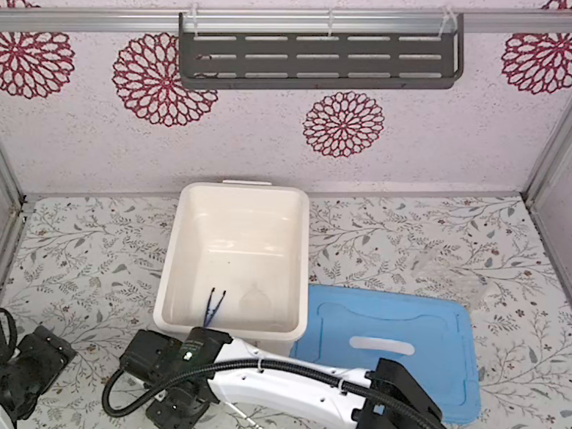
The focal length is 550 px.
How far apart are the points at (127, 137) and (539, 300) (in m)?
0.900
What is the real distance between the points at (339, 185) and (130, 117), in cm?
49.8
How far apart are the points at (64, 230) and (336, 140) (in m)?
0.624
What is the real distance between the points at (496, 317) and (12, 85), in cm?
103.5
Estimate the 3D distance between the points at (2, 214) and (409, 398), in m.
1.049
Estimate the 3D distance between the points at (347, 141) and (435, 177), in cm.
24.2
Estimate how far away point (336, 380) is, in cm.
55.7
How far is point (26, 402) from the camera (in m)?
0.737
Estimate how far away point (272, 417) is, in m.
0.914
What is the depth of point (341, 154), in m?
1.216
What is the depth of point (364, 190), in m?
1.285
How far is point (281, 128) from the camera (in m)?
1.148
